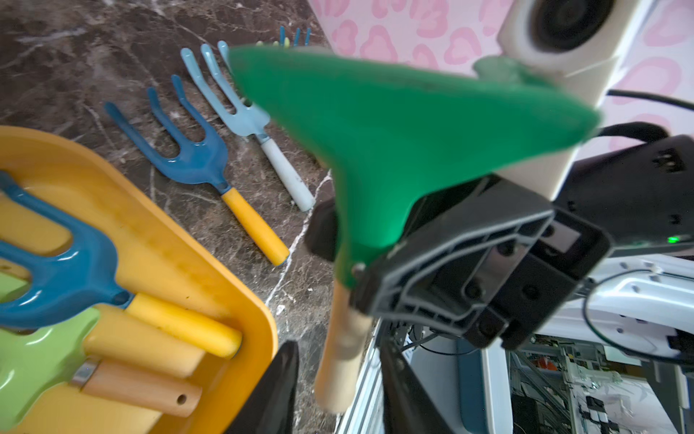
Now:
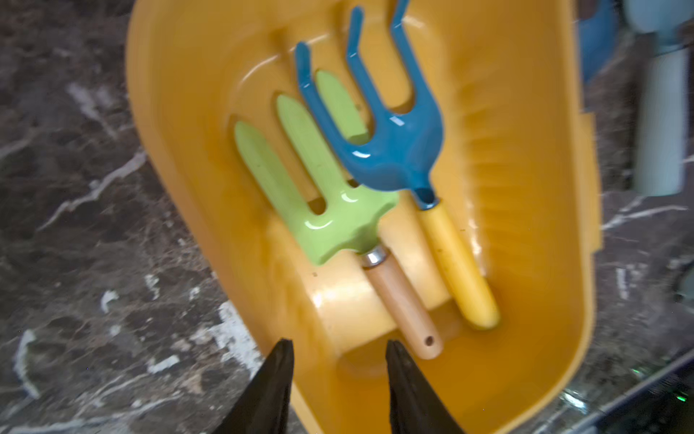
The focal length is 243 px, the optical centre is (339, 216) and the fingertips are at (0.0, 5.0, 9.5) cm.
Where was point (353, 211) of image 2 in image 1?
[46, 349]
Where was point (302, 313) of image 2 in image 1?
out of view
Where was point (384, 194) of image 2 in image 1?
[79, 316]
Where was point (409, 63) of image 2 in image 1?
[52, 213]
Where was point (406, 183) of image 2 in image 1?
[100, 297]
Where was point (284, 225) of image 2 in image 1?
out of view
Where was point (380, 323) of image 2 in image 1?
[143, 418]
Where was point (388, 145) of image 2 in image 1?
[61, 279]
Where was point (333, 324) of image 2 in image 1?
out of view
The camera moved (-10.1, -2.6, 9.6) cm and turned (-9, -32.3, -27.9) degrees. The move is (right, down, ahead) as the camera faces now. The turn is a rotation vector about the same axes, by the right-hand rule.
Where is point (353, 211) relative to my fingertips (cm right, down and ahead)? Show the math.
In image 1: (46, 349)
Lens distortion: small
Without the rotation = (46, 349) rotated by (9, 32.3, 27.9) degrees = (252, 198)
Disparity in x = 252 - 353 = -101 px
Pixels from centre = 252 - 339 = -87 px
Depth = (focal length × move right - pixels from centre × move ahead) / disparity = (243 × (-10.1) - (-87) × 9.6) / (-101) = (-2454.3 - (-835.2)) / (-101) = -1619.1 / (-101) = 16.0 cm
Right of the camera = (x - centre x) × depth / focal length = (353 - 339) × 16.0 / 243 = 0.9 cm
Down from the camera = (y - centre y) × depth / focal length = (211 - 216) × 16.0 / 243 = -0.3 cm
From the fingertips = (right, down, depth) - fingertips = (0.9, -0.3, 16.0) - (0.0, 5.0, 9.5) = (0.9, -5.3, 6.5) cm
If I closed now, would that point be between the fingertips? no
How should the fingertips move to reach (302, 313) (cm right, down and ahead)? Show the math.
In image 1: out of view, so can't triangulate
Depth by eye ≈ 15.0 cm
Right of the camera ≈ -2.2 cm
Down from the camera ≈ 5.6 cm
From the fingertips = (right, down, depth) - fingertips = (-2.2, 5.6, 15.0) - (0.0, 5.0, 9.5) = (-2.2, 0.6, 5.5) cm
If I closed now, would that point be between the fingertips? no
